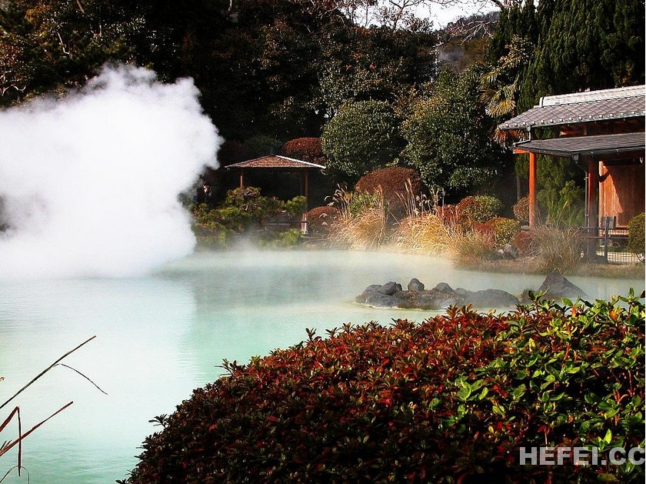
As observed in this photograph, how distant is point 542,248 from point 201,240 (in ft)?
24.6

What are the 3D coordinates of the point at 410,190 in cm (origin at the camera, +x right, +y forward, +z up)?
(213, 1944, 126)

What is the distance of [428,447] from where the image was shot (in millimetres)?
2318

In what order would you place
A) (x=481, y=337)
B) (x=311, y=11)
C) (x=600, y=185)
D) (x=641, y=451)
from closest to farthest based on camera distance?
1. (x=641, y=451)
2. (x=481, y=337)
3. (x=600, y=185)
4. (x=311, y=11)

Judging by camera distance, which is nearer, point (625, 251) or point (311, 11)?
point (625, 251)

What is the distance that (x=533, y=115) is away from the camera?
1652 centimetres

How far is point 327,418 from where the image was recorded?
2.44 m

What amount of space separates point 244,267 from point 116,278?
2290mm

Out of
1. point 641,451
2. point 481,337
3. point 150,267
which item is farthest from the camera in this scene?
point 150,267

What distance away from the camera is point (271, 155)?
22.1 metres

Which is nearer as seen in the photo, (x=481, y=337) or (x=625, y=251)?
(x=481, y=337)

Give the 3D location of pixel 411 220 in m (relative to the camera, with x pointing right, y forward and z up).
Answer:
(1.85, 16.58, 0.45)

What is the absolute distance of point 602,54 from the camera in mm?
18219

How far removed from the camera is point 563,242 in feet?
41.6

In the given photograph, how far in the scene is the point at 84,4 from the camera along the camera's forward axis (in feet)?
74.4

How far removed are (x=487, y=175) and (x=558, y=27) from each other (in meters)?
4.19

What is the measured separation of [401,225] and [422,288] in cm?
767

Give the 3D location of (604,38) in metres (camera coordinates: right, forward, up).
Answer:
(6.27, 17.80, 4.53)

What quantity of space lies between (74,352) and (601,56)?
49.9 feet

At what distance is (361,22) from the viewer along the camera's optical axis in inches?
1037

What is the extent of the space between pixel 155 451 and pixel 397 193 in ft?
56.5

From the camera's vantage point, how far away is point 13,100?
21406 millimetres

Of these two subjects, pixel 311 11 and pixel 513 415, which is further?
pixel 311 11
